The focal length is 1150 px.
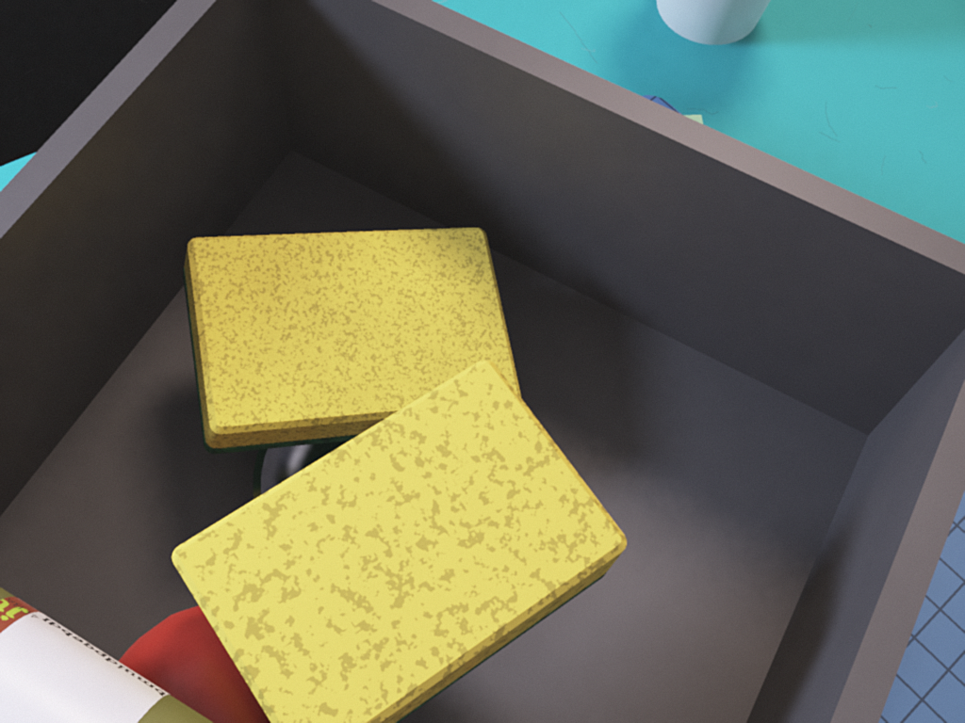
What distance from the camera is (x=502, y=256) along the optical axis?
49.8 cm

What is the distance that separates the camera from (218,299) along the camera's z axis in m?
0.40

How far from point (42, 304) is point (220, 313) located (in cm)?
5.9

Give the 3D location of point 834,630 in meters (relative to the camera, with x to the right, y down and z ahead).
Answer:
(0.107, 0.082, 0.351)

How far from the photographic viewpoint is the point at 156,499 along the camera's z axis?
440mm

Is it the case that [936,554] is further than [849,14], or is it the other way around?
[849,14]

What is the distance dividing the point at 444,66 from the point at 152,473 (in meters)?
0.19

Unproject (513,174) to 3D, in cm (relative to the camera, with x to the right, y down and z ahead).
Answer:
(1.2, -7.3, 44.7)

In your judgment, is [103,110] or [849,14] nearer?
[103,110]

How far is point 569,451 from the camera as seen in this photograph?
0.46m

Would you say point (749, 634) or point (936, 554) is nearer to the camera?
point (936, 554)

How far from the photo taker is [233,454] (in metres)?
0.45

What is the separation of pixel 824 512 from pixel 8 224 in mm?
314

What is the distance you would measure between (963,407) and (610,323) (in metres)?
0.17

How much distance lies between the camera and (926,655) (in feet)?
1.42

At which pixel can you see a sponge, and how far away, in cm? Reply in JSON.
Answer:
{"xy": [334, 329], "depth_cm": 41.2}

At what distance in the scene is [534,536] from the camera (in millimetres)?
324

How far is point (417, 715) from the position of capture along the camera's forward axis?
0.41 metres
